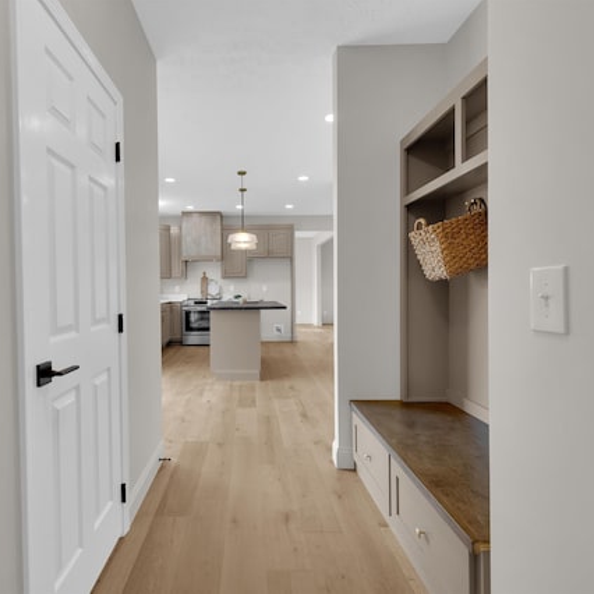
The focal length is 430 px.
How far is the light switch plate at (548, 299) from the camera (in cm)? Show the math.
Edge pixels: (548, 266), (549, 333)
Physical size ≈ 10.9 cm
Size in the image = √((549 − 548)² + (333 − 266)²) = 67 px
Depth = focal length × physical size ÷ size in the image = 430 × 10.9 ÷ 67 = 70.0 cm
